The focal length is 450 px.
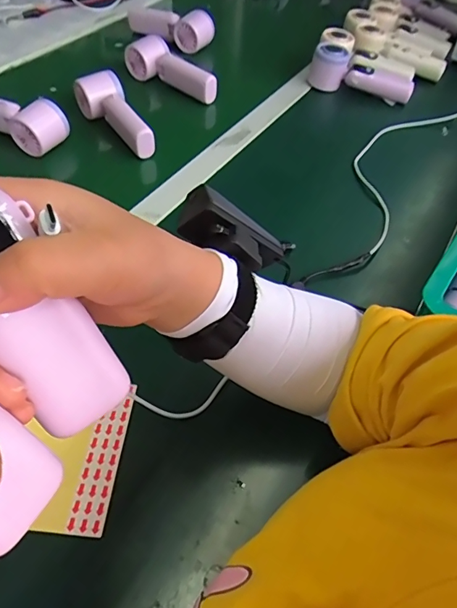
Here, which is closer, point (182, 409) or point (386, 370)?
point (386, 370)

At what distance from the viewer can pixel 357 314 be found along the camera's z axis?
1.131 feet

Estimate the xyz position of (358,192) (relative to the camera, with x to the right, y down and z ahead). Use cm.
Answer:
(16.8, -14.4, 58.0)

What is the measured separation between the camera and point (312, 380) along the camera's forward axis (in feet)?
1.035

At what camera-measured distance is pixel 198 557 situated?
1.041 ft

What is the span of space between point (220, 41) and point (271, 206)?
42.01 inches

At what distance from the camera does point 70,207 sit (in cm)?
18.8

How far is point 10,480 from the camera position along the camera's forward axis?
0.566 ft

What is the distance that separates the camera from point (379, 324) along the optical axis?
1.061 feet

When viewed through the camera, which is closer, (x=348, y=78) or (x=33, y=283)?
(x=33, y=283)

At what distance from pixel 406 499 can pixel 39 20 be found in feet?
3.395

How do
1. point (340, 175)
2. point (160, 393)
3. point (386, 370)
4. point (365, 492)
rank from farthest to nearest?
point (340, 175), point (160, 393), point (386, 370), point (365, 492)

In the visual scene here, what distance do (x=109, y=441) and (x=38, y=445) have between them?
19.0 cm

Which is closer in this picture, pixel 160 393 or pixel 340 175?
pixel 160 393

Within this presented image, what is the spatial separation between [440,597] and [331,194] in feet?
1.545

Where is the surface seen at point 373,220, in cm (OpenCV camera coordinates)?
(17.9, -10.3, 55.5)

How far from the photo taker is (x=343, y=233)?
563 millimetres

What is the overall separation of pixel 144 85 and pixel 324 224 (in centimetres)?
42.3

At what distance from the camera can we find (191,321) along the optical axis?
253 mm

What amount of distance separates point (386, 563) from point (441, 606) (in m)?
0.028

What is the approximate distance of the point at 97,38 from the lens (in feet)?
3.679

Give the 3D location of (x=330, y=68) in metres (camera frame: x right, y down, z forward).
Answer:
(0.166, -0.384, 0.734)

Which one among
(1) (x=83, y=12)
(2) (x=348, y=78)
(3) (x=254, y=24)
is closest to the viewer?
(2) (x=348, y=78)
